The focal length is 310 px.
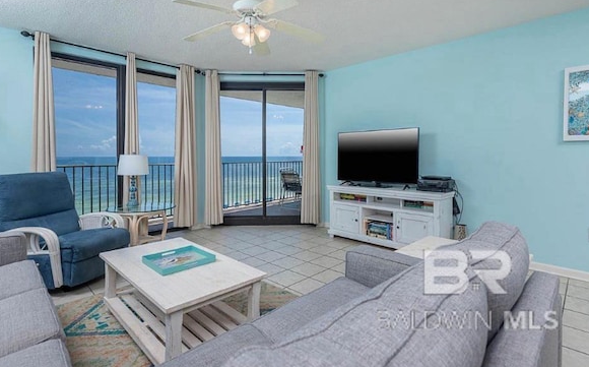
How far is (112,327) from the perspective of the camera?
2044 millimetres

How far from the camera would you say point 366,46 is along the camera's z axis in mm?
3692

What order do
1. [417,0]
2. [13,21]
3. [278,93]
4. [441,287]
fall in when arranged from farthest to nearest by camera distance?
[278,93] > [13,21] > [417,0] > [441,287]

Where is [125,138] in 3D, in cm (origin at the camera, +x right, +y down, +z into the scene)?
(-216, -57, 405)

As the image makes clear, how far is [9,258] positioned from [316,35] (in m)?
2.56

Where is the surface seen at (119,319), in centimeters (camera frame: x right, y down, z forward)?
(-112, 88, 205)

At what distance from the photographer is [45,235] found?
2452 mm

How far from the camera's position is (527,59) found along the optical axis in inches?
117

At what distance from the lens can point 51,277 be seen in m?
2.49

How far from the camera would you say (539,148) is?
2.95 meters

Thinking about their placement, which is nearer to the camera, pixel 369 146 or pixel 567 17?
pixel 567 17

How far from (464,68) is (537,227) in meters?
1.81

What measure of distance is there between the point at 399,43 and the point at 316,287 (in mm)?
2851

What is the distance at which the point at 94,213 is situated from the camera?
3.18 m

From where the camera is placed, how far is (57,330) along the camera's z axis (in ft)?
4.21

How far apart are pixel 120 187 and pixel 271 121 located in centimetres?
245

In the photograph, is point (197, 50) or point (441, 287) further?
point (197, 50)

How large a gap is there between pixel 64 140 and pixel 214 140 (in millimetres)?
2045

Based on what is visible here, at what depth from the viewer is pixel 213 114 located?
4.80m

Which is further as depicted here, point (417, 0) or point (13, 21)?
point (13, 21)

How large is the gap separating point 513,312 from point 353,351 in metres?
0.65

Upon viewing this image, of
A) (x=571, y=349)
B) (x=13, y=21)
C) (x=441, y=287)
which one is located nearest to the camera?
(x=441, y=287)

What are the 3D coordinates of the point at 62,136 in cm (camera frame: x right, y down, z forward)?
(-321, -65, 441)
